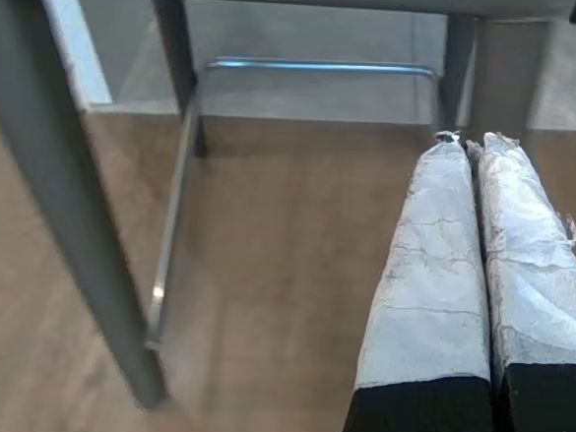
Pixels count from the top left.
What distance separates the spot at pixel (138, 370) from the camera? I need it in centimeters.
72.5 cm
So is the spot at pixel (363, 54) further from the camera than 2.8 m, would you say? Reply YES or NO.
NO
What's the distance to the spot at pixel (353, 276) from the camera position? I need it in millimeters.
883 mm
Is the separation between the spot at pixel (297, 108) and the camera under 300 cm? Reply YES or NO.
YES
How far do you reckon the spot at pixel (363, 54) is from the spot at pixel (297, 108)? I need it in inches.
7.6 in
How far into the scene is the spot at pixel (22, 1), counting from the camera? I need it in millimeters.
417 mm
